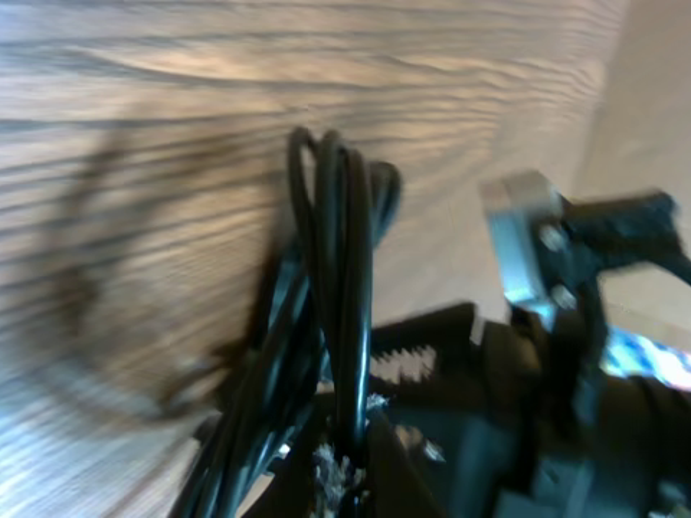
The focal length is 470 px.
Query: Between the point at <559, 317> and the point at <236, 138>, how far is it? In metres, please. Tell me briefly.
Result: 0.120 metres or so.
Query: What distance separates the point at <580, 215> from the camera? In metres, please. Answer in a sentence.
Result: The point at <580, 215> sits about 0.138 metres away.
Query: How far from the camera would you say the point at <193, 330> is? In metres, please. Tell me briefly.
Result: 0.159 metres from the camera.
